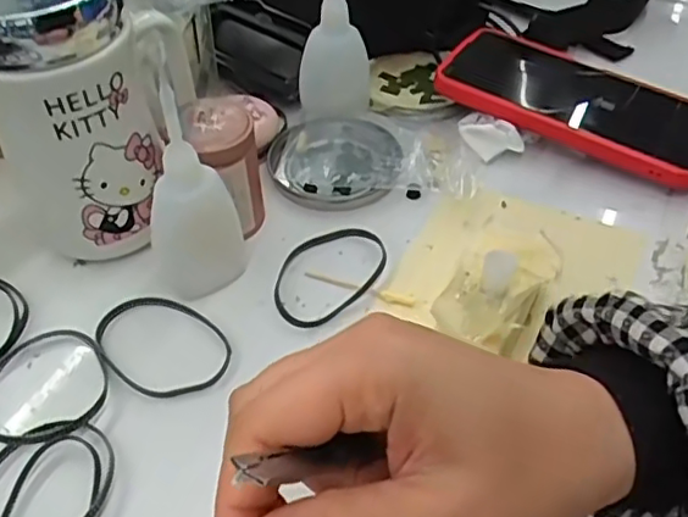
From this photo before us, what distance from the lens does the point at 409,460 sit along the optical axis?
19.3 cm

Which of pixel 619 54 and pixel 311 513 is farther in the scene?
pixel 619 54

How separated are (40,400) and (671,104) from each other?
0.403 m

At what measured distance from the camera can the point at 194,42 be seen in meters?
0.419

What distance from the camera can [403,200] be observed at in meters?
0.391

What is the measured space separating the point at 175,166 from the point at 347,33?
0.556ft

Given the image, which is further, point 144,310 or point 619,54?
point 619,54

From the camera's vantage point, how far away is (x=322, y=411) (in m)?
0.187

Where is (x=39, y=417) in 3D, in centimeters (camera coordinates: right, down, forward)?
(-13.4, 7.0, 30.5)

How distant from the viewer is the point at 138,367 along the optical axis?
0.320 metres

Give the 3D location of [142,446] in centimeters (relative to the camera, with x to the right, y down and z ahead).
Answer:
(-8.6, 8.0, 29.6)

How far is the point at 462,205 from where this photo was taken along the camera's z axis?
1.269 ft

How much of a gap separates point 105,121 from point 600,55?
0.368 m

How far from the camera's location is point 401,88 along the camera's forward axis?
486 millimetres

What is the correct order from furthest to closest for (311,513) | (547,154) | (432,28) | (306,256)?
1. (432,28)
2. (547,154)
3. (306,256)
4. (311,513)

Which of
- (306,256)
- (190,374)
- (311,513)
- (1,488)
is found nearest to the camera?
(311,513)

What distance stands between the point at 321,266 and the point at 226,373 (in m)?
0.080

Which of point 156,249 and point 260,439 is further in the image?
point 156,249

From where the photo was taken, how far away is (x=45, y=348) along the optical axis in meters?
0.332

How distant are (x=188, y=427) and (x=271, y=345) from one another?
53mm

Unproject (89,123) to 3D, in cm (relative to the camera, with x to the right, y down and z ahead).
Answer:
(-11.4, -6.0, 31.1)

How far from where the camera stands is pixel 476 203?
38.9 centimetres

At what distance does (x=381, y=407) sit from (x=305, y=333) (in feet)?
0.501
